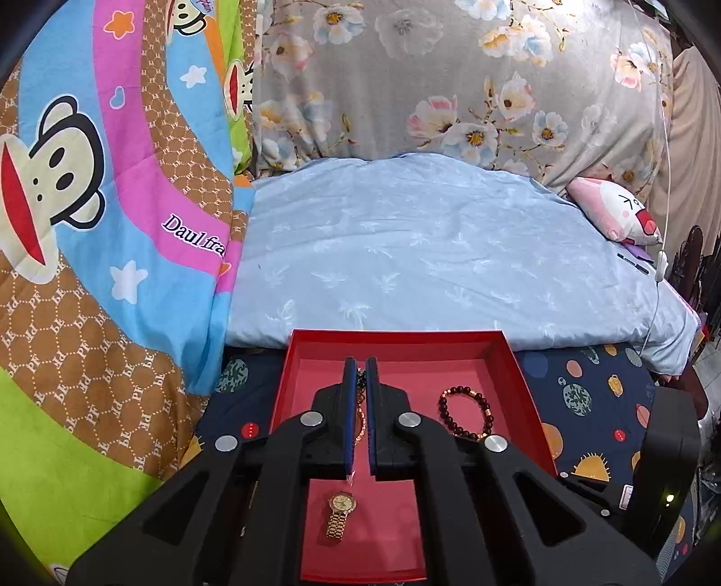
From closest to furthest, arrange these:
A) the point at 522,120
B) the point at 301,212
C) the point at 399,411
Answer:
the point at 399,411 → the point at 301,212 → the point at 522,120

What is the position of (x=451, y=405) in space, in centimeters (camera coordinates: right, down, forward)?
(9.7, 12.1, 27.0)

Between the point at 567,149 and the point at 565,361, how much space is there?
966 millimetres

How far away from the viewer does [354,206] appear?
0.627m

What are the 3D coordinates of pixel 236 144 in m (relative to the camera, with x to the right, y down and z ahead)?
(-0.351, -0.417, 0.644)

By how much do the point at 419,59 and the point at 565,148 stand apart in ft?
2.167

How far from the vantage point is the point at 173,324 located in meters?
0.255

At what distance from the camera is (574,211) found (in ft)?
2.626

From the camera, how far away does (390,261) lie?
43.4 centimetres

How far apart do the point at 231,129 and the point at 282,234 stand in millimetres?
435

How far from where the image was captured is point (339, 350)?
1.007 ft

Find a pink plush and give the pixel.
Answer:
(618, 217)

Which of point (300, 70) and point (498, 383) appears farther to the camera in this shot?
point (300, 70)

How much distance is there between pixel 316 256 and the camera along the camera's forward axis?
1.404 feet

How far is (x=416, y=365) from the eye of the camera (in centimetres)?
31.3

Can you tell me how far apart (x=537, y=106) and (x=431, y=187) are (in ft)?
1.903

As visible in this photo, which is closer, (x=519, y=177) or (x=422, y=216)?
(x=422, y=216)

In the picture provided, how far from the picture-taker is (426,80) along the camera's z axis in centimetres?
70.7
